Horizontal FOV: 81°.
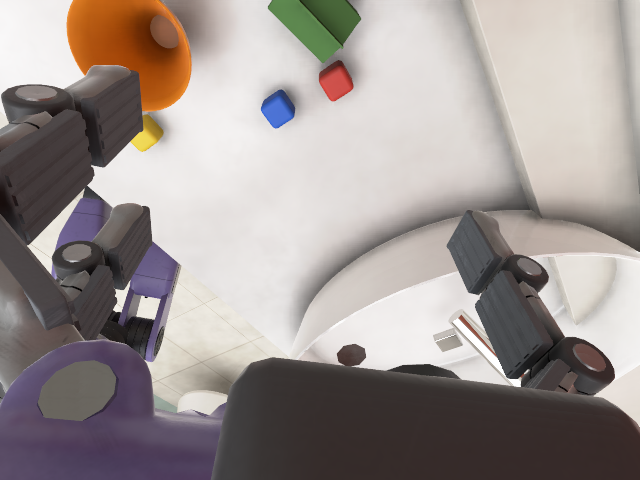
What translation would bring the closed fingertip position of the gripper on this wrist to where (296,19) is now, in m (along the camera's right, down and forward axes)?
(-0.020, -0.209, 0.229)

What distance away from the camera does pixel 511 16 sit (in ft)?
1.270

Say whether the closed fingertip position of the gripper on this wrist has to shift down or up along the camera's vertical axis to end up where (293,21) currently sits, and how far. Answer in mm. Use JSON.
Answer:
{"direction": "up", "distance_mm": 209}

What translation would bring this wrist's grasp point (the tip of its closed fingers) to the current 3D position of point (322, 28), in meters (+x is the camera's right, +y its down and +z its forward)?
(0.006, -0.191, 0.213)

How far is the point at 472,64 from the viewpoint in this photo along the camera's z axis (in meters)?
0.462

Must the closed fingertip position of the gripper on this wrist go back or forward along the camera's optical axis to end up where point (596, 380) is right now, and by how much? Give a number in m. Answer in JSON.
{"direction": "back", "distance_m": 0.055}

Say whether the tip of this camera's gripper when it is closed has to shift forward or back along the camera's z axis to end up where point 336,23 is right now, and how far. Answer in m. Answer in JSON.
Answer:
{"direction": "forward", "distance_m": 0.228}

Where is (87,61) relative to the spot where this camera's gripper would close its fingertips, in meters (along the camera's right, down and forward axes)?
(-0.224, -0.159, 0.212)

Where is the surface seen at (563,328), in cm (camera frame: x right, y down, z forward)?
(47.2, 17.2, 72.3)

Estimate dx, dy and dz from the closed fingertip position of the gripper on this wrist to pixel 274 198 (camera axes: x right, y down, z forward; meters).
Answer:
(-0.067, -0.048, 0.430)

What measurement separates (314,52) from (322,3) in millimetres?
48

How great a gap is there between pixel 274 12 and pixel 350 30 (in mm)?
80

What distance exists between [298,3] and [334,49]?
56 millimetres

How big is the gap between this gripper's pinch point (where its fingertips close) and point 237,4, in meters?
0.378

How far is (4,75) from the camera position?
1.535ft

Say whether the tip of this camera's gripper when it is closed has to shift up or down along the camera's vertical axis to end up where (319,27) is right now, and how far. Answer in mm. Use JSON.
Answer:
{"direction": "up", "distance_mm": 200}

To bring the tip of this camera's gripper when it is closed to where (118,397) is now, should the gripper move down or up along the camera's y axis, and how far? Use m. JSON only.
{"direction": "down", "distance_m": 0.034}

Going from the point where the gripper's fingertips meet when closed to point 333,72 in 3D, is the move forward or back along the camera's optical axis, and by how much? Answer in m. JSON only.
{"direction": "forward", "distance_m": 0.283}

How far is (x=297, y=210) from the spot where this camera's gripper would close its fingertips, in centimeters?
44.6

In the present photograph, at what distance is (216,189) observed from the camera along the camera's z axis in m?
0.572
